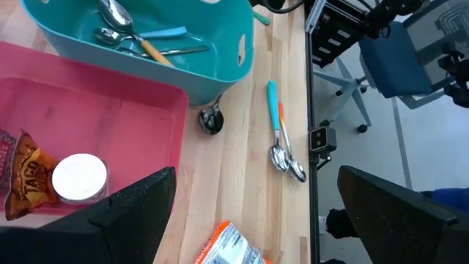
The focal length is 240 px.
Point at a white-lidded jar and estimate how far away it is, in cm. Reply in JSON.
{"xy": [80, 174], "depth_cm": 22.0}
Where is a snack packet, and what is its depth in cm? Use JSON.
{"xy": [7, 139], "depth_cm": 25.4}
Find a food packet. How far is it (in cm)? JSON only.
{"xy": [229, 249], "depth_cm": 33.1}
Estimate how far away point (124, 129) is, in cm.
35.8
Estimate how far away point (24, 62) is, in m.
0.298
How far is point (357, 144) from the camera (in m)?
1.785
